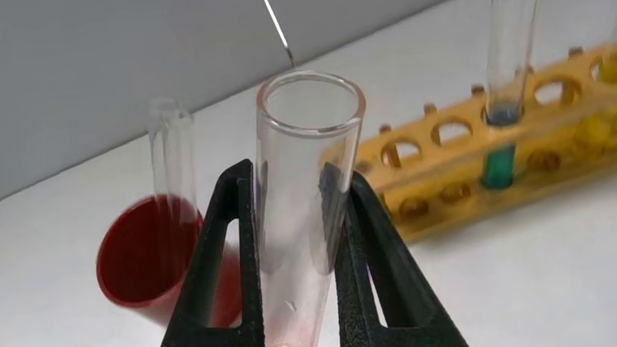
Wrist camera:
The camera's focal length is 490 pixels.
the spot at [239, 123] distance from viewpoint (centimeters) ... 48
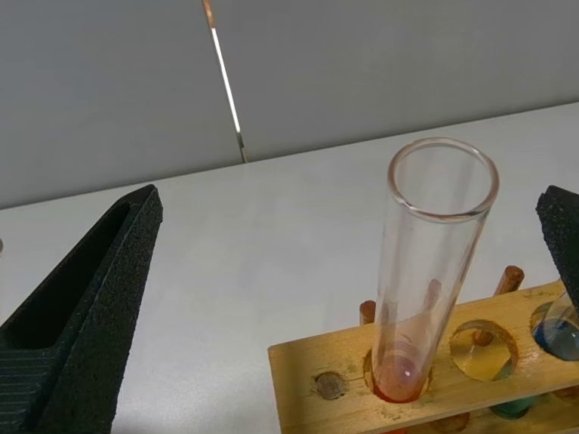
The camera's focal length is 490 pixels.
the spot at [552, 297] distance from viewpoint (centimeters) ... 17
